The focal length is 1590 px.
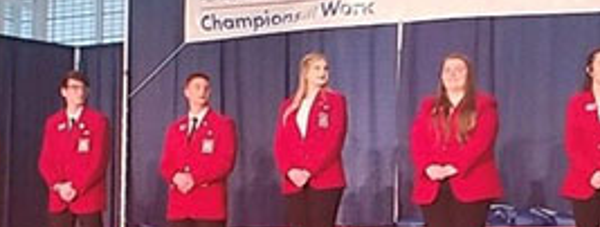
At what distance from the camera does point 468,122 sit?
6.08 meters

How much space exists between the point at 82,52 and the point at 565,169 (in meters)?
4.46

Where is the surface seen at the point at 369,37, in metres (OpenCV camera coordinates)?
(0.38, -0.42, 8.77)

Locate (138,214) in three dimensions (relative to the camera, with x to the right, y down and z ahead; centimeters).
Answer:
(-94, 59, 925)

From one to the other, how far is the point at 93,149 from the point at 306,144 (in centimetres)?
109

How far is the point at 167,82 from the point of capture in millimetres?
9005

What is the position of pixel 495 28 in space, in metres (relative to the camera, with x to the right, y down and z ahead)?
(1.05, -0.46, 8.53)

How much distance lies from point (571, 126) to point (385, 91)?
105 inches

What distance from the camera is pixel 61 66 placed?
1145cm

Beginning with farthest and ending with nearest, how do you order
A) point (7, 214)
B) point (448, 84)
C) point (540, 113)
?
point (7, 214) → point (540, 113) → point (448, 84)

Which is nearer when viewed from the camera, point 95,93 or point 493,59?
point 493,59

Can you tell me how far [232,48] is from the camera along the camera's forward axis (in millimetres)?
9064

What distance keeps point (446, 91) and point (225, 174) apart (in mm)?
1109

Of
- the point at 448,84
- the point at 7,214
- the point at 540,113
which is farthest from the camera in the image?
the point at 7,214

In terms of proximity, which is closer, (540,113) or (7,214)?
(540,113)

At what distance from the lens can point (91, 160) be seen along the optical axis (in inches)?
276

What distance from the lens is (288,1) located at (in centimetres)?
835

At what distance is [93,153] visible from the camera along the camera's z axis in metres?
7.00

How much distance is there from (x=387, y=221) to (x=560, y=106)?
1125mm

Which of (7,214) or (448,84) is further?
(7,214)

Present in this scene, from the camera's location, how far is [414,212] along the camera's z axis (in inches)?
334

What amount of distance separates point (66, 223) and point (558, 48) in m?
2.82

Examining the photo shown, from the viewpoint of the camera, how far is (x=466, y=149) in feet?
19.8
